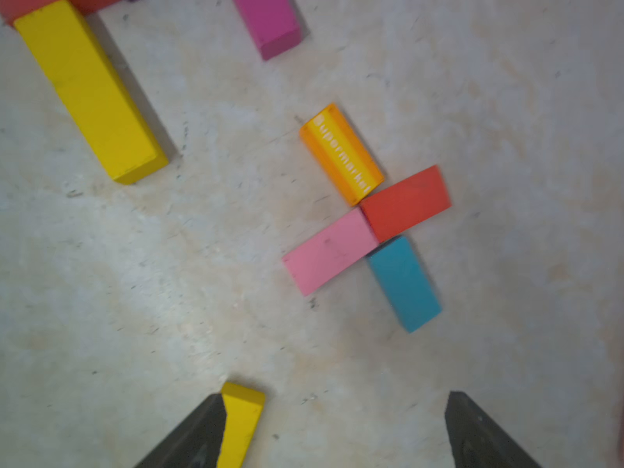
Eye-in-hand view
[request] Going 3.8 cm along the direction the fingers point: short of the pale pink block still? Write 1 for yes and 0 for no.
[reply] 1
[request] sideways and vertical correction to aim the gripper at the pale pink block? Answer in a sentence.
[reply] Lining the jaws up with the pale pink block requires a translation of 0.7 cm left and 0.7 cm up.
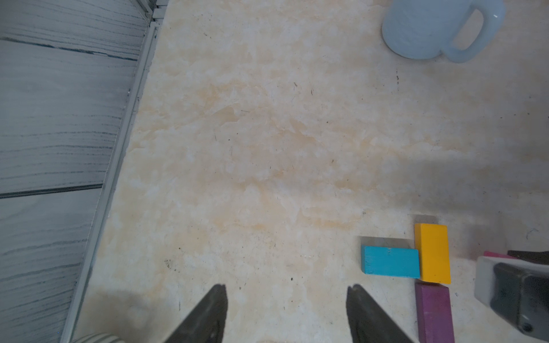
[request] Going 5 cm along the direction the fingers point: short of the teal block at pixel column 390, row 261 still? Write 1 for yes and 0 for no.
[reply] 1
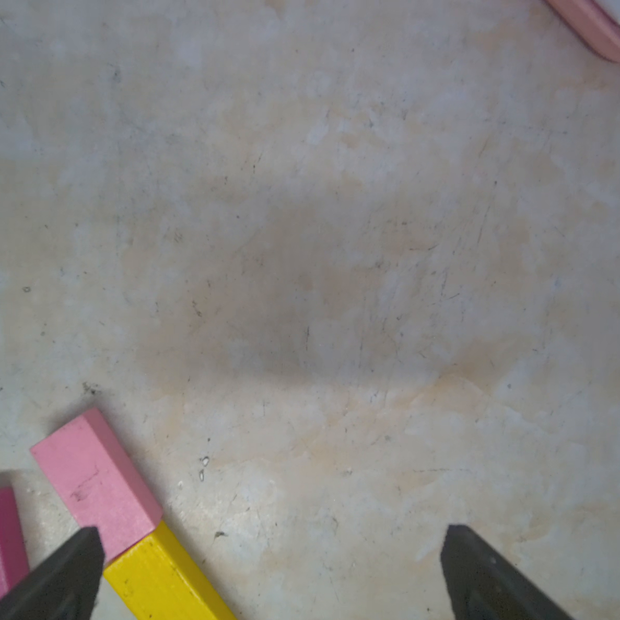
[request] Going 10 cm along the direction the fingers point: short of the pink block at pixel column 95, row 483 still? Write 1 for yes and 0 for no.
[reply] 0
